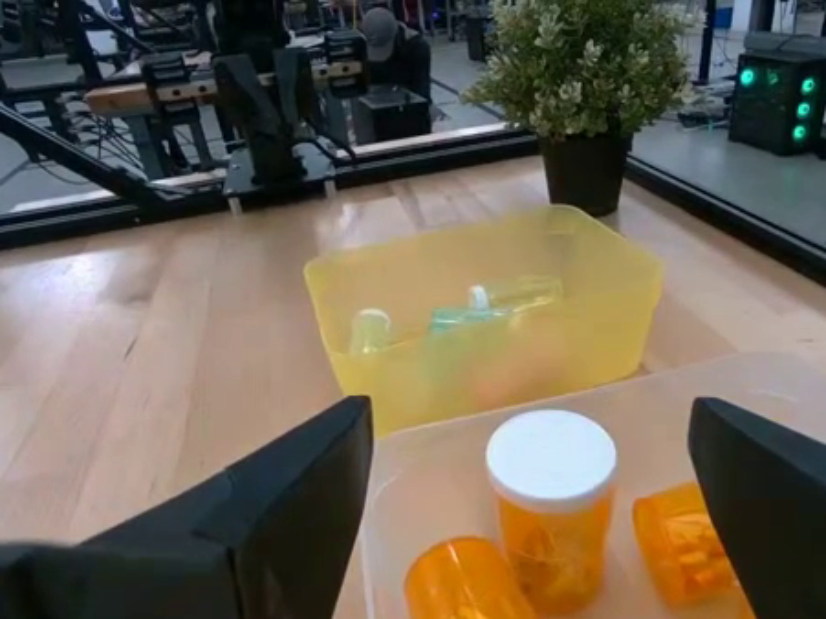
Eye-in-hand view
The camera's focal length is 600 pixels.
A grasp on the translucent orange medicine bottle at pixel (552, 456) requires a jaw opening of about 1.5in.
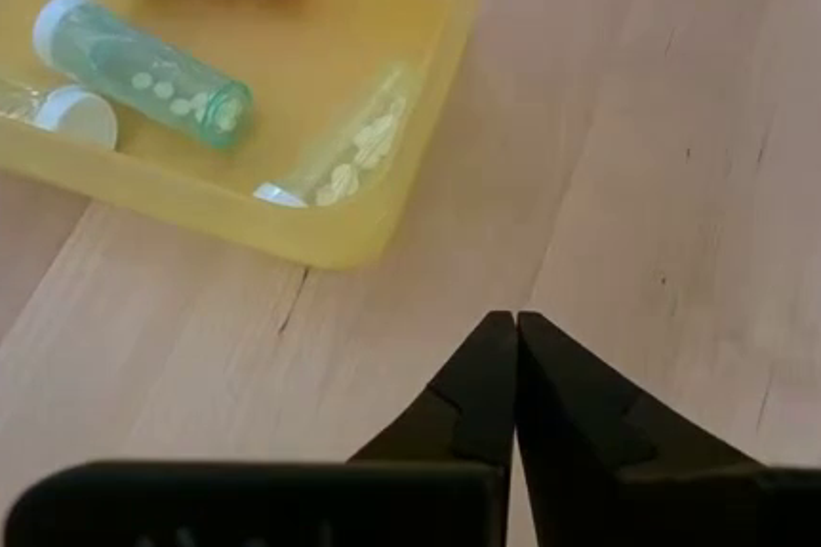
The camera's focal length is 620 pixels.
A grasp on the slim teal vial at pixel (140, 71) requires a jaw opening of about 0.9in.
